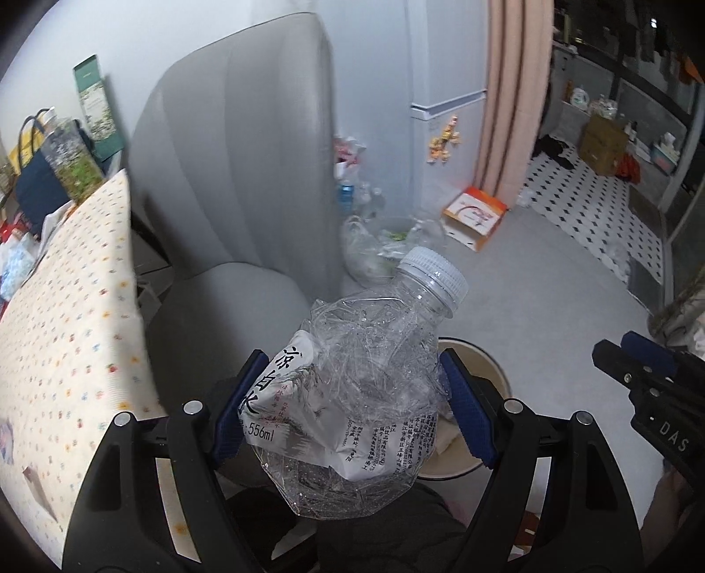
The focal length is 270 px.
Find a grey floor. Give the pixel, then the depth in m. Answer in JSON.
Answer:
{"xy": [551, 300], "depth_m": 0.886}

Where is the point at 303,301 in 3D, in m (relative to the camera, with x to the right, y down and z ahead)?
(-0.089, 0.036, 0.496)

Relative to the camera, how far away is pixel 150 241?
2.543 ft

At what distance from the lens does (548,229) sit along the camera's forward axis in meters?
1.096

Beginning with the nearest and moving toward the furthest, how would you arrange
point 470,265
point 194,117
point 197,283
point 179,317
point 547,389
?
point 194,117 → point 179,317 → point 197,283 → point 547,389 → point 470,265

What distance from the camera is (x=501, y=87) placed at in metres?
0.720

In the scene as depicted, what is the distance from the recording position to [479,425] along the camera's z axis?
69 mm

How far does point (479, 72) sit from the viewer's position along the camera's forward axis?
68.3 cm

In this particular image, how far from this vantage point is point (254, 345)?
0.454m

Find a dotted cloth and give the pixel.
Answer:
[66, 318]

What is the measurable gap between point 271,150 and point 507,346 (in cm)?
91.2

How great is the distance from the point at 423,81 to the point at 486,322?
0.808 metres

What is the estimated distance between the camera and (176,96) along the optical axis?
335 mm

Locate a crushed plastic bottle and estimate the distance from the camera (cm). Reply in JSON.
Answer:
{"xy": [353, 388], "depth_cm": 8.9}

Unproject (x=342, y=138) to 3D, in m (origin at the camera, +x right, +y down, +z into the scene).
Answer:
(-0.040, -0.577, 0.982)

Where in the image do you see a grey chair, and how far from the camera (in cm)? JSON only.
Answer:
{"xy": [238, 176], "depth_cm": 41.3}

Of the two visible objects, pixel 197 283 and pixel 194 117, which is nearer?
pixel 194 117

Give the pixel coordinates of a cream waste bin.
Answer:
[494, 375]

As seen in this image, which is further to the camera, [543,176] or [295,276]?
[543,176]

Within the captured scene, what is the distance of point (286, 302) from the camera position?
498mm

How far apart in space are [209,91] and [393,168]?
0.707 meters

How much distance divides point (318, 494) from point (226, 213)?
1.681 ft
